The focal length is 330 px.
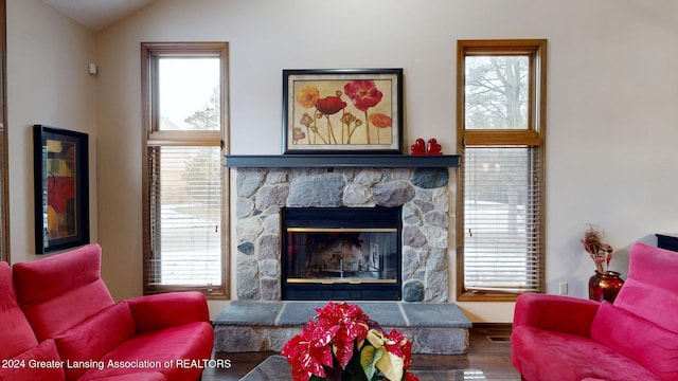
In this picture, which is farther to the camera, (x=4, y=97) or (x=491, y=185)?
(x=491, y=185)

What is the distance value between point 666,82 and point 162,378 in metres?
4.70

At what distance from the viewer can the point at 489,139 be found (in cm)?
316

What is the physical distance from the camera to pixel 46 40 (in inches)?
104

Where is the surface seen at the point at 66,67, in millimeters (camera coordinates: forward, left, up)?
(2844, 2383, 1078)

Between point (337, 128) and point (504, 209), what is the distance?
1.84 m

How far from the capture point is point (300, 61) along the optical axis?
10.3 feet

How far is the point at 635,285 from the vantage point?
205 centimetres

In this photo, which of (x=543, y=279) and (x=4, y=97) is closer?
(x=4, y=97)

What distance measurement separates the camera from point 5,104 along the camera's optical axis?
2328 millimetres

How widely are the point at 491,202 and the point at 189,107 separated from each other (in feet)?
10.4

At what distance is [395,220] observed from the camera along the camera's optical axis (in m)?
3.16

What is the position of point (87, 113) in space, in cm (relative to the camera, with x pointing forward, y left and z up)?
(309, 239, 73)

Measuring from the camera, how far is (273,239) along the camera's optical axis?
310 cm

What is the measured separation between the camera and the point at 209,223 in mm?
3244

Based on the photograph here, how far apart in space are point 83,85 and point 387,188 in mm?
3007

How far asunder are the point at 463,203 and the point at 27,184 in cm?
368

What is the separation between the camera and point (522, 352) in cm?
204

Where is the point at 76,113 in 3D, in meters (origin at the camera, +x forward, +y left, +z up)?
(2.96, 2.39, 0.70)

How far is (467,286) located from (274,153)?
2.30 m

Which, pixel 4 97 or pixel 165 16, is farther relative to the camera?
pixel 165 16
